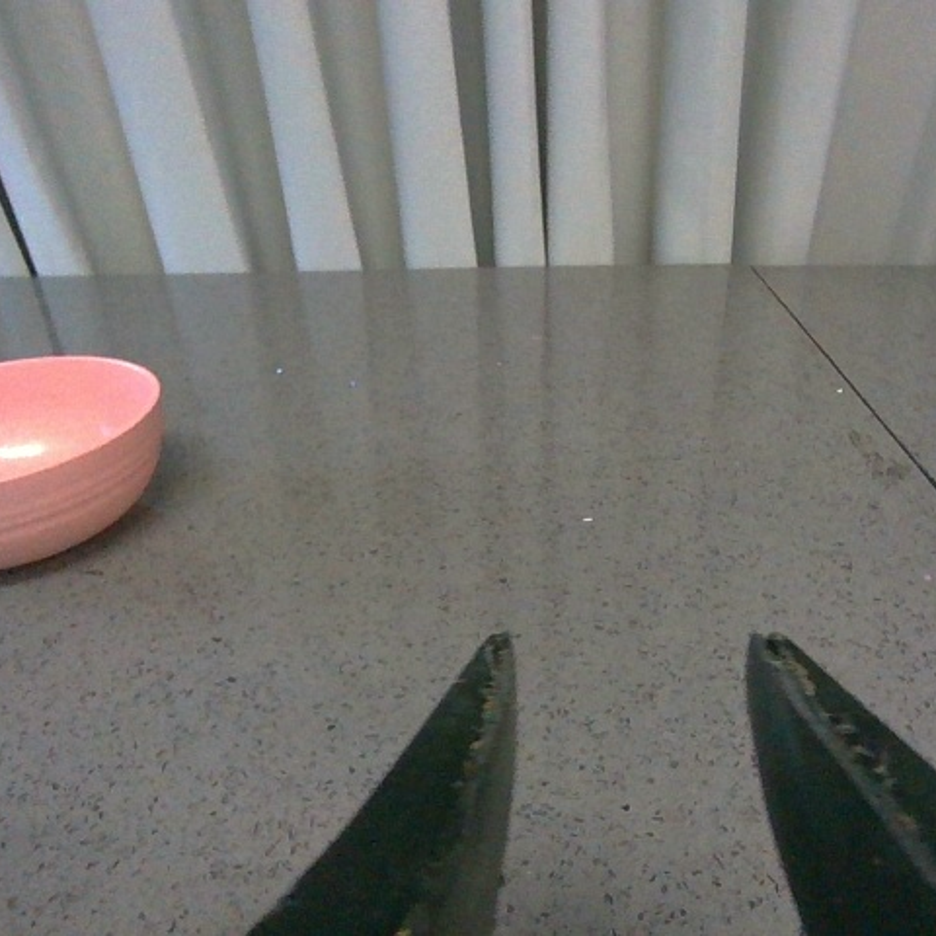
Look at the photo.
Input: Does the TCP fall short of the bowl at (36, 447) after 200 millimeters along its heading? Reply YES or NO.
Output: YES
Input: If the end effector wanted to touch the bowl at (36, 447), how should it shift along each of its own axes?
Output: left by 256 millimeters, then down by 106 millimeters, then forward by 256 millimeters
